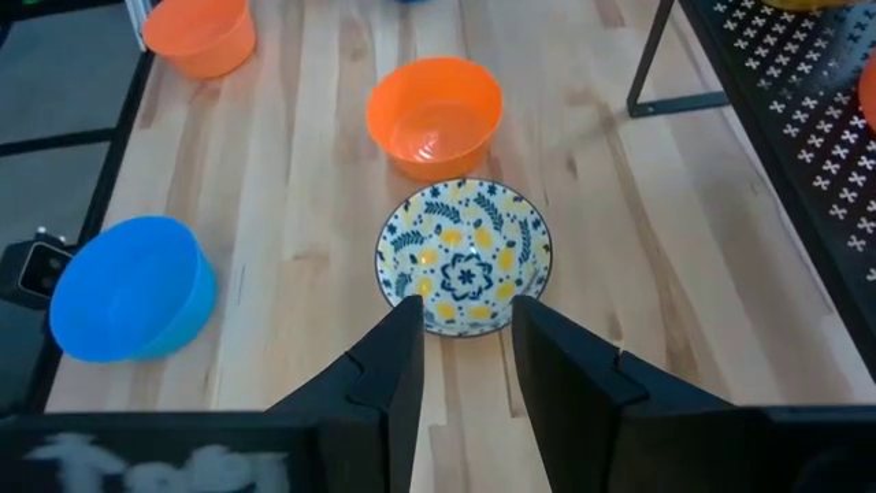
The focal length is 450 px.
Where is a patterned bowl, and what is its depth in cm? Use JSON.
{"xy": [463, 241], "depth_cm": 35.4}
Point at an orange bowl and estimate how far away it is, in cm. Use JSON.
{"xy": [199, 32], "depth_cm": 52.3}
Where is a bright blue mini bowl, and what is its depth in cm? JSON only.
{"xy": [134, 292], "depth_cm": 38.0}
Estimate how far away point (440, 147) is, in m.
0.41
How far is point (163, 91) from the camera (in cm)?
50.3
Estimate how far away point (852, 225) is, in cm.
19.6
